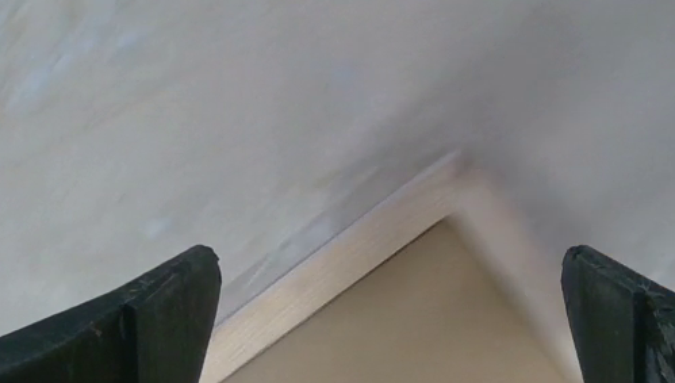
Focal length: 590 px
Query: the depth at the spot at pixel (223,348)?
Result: 220 millimetres
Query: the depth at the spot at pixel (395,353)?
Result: 207 millimetres
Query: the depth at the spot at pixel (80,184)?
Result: 230 millimetres
